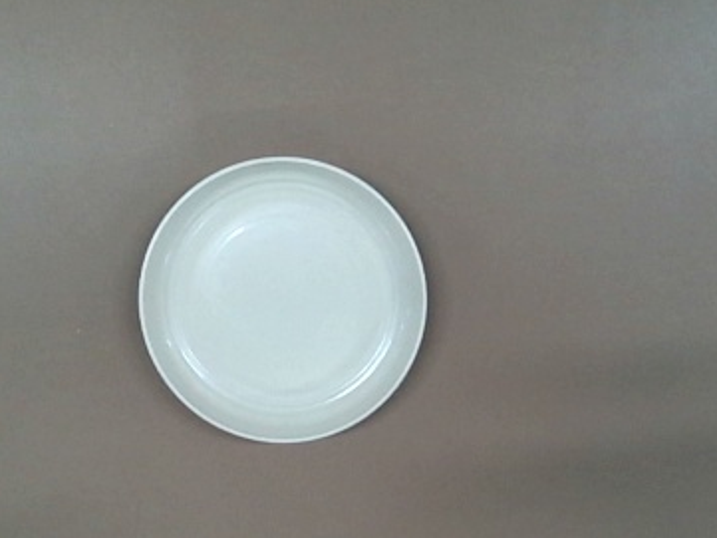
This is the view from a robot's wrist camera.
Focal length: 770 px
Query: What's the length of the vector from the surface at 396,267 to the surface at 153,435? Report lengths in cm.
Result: 21.8
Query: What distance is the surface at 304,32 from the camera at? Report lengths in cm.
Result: 54.3
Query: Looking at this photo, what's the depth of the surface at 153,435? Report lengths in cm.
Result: 55.8
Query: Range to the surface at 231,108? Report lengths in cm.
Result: 54.4
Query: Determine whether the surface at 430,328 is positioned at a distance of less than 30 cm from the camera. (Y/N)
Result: N.
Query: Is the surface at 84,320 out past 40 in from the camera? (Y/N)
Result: N.
